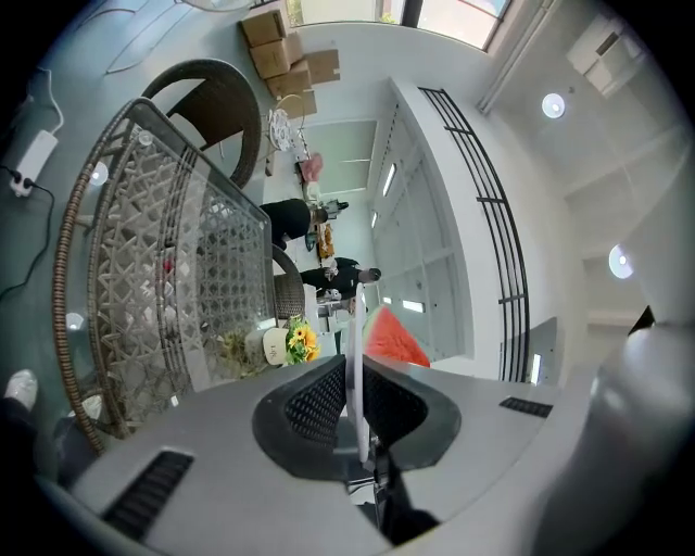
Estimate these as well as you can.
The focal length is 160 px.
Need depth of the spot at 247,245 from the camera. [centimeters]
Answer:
The depth is 47.4 centimeters.
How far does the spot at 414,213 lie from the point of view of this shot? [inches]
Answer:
Depth: 125.6 inches.
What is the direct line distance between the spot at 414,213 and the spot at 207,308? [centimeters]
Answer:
I get 363.3 centimeters.
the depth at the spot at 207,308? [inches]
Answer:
11.4 inches.
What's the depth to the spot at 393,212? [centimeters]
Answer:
441.2 centimeters from the camera.
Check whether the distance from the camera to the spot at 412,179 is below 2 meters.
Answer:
No.
